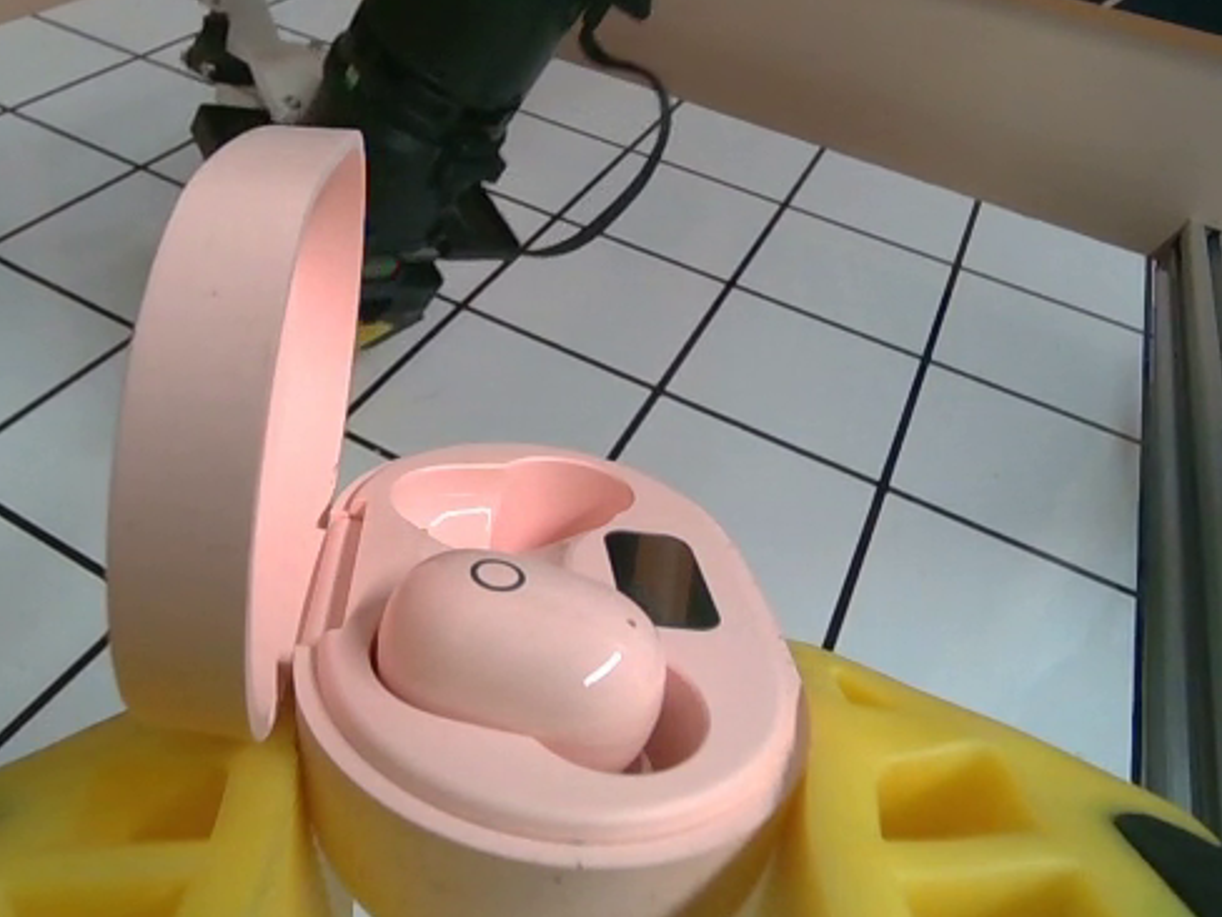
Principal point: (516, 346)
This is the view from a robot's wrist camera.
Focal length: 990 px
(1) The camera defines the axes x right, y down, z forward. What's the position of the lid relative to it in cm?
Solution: (-1.5, 0.3, 5.3)
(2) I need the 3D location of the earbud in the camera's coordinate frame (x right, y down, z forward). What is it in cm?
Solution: (0.0, 2.0, 6.8)
